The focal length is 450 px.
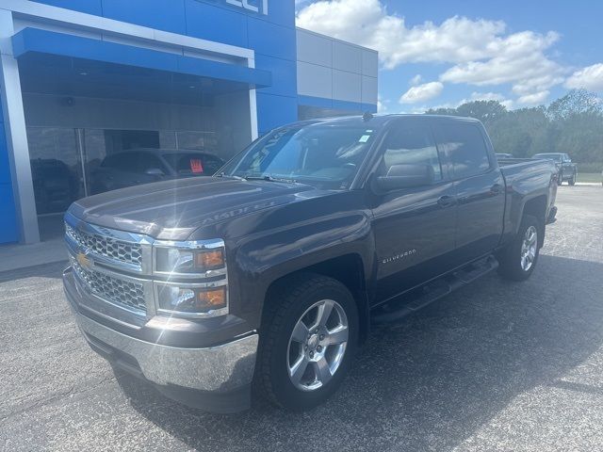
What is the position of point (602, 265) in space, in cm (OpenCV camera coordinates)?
(436, 57, 656)

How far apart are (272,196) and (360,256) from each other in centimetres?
75

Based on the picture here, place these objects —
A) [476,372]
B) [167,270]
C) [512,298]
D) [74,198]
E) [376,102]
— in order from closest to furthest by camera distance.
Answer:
[167,270], [476,372], [512,298], [74,198], [376,102]

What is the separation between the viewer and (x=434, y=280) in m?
4.22

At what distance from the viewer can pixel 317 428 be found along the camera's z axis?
280cm

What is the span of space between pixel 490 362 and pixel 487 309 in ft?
4.17

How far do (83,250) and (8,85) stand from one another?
725 cm

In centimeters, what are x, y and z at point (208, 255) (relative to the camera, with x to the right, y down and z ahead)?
(-49, 16, 238)

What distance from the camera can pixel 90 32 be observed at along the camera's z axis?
959 cm

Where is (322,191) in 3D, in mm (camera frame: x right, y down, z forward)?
(150, -243, 3203)

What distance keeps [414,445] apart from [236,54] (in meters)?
11.6

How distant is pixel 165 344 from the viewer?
7.82 ft

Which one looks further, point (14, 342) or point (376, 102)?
point (376, 102)

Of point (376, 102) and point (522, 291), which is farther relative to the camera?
point (376, 102)

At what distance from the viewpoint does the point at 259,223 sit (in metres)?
2.61

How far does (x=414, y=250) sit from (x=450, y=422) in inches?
53.1

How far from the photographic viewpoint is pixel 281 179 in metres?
3.69

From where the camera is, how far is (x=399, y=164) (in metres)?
3.50

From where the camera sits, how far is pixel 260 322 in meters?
2.58

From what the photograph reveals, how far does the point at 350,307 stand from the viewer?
314cm

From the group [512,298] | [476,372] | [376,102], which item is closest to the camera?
[476,372]

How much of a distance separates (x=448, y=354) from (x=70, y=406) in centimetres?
287
